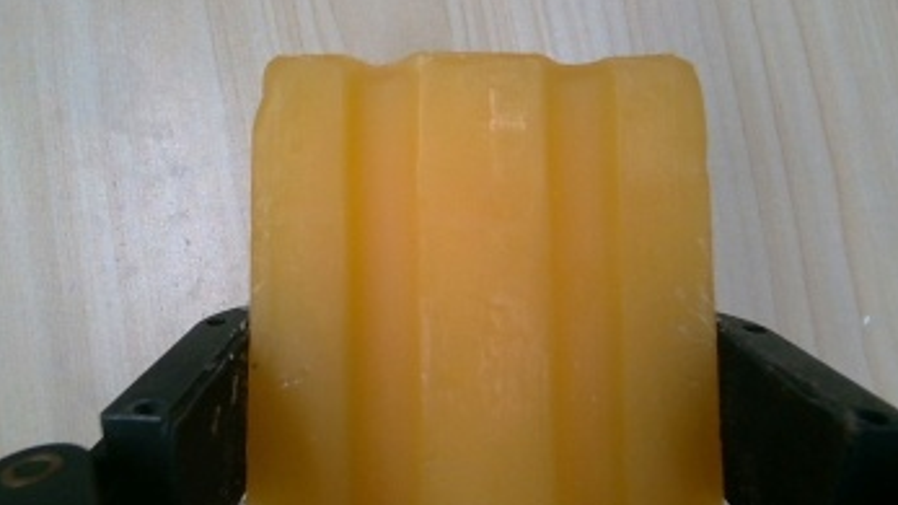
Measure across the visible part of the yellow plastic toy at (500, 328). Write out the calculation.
True size ≈ 6.6 cm
Edge pixels: (252, 328), (715, 328)
Size in pixels = 715 − 252 = 463 px
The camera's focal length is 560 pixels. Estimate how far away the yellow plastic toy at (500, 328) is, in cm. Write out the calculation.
Distance = focal length × true size ÷ size in pixels = 560 × 6.6 ÷ 463 = 8.0 cm
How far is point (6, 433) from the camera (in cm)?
16.7
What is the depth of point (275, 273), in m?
0.081
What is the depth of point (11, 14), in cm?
17.6
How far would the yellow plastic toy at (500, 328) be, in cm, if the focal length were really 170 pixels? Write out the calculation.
Distance = focal length × true size ÷ size in pixels = 170 × 6.6 ÷ 463 = 2.4 cm
